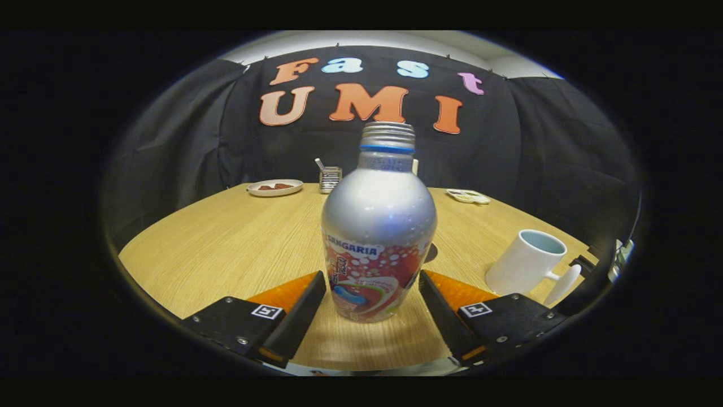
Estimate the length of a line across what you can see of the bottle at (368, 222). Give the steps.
True span ≈ 6.9 cm
Edge pixels: (321, 229), (436, 213)
Apparent span = √((436 − 321)² + (229 − 213)²) = 116 px
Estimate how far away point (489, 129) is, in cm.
71.1
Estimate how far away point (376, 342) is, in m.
0.133
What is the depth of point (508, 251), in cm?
19.4
